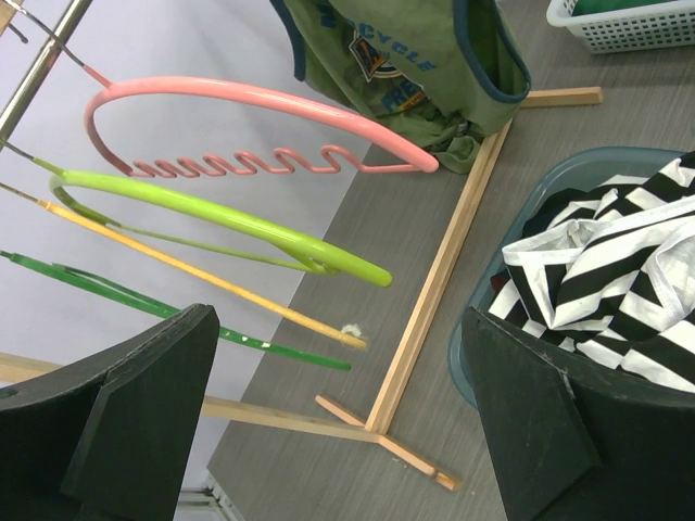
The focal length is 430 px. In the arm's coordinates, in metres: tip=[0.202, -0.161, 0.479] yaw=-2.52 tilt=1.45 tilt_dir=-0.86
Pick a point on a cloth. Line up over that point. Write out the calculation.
Cloth: at (602, 284)
Spot straight below the gripper: (601, 449)
Error right in the image ≈ 0.064 m
Error up in the image ≈ 0.108 m
Image right, in the arm's axes = (cos(yaw), sin(yaw)) = (cos(-2.52), sin(-2.52)) = (-0.813, -0.582)
Image up, in the arm's axes = (-sin(yaw), cos(yaw)) = (0.582, -0.813)
Move = error right × image right + error up × image up = 0.064 × (-0.813, -0.582) + 0.108 × (0.582, -0.813) = (0.011, -0.125) m
Goal = tip + move = (0.202, -0.161) + (0.011, -0.125) = (0.213, -0.286) m
Length of the move = √(0.011² + (-0.125)²) = 0.125 m
Lined up before moving (within 0.02 m)? 0.125 ≥ 0.02, so no
